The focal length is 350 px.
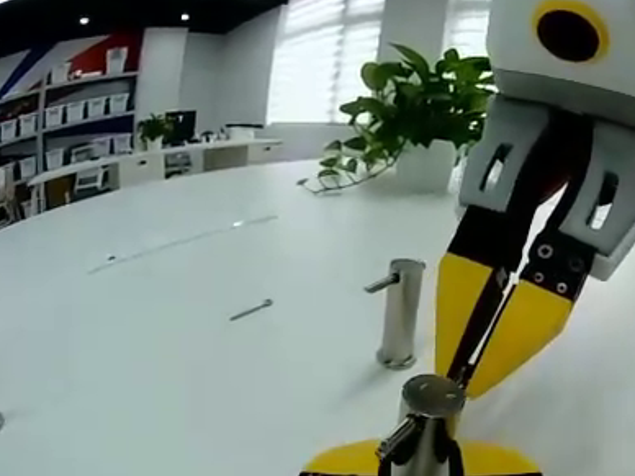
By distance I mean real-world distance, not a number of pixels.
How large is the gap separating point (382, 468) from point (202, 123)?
565.7cm

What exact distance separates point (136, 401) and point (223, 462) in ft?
0.237

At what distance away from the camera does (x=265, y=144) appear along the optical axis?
319.6 cm

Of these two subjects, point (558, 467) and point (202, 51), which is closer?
point (558, 467)

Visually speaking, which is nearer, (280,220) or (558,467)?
(558,467)

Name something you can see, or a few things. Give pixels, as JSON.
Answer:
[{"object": "table we see wall shelves", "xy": [66, 108]}]

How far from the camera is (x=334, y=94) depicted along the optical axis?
10.831 feet

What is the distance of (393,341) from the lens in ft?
0.635

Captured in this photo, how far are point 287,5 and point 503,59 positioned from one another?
15.353 feet

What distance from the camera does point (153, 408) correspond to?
0.164 meters

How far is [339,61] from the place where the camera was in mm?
3206

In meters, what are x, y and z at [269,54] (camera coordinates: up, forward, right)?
(2.345, 4.024, -0.761)

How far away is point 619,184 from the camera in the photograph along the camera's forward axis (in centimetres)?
8.9

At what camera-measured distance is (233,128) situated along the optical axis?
3672 mm

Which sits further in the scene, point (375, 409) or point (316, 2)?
point (316, 2)

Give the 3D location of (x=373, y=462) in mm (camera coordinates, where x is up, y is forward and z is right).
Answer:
(-65, 85, 13)

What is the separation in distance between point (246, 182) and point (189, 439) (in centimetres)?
74.1

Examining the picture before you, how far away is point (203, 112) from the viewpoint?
4996 mm
